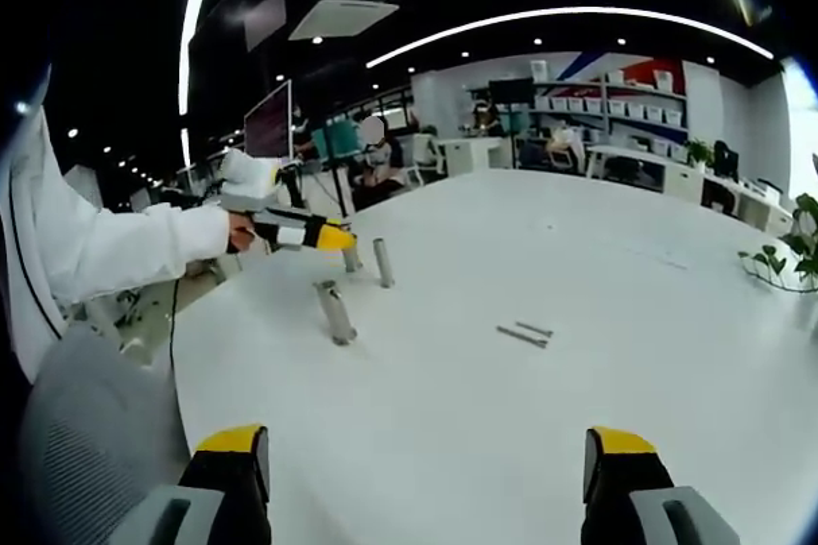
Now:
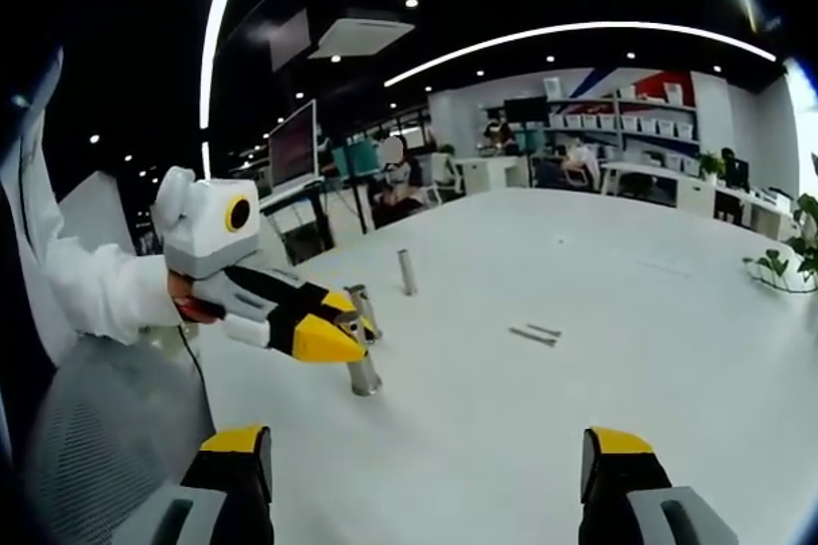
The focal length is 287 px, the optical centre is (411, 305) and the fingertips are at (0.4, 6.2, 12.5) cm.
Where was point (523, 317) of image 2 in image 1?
[512, 315]
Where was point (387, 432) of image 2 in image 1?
[376, 432]
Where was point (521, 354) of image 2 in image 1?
[510, 354]
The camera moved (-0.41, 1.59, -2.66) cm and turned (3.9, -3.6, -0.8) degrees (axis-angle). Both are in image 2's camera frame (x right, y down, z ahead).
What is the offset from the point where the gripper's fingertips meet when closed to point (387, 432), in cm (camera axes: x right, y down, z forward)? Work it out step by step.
Match in image 1: (376, 432)
Lens distortion: too large to triangulate
Depth: about 20.7 cm
Right of the camera: about -1.9 cm
Down from the camera: about 9.8 cm
From the fingertips = (right, down, depth) - fingertips = (-1.9, 9.8, 20.7) - (0.4, 6.2, 12.5) = (-2.3, 3.6, 8.2) cm
Between the fingers? no
